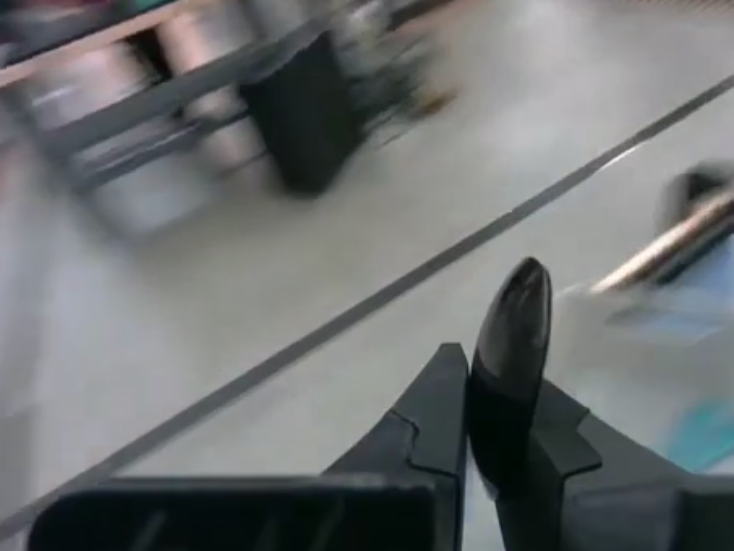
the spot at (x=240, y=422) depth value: 1.61 m
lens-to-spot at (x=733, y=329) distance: 0.30 m
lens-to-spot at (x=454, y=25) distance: 3.55 m
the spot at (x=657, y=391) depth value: 0.35 m
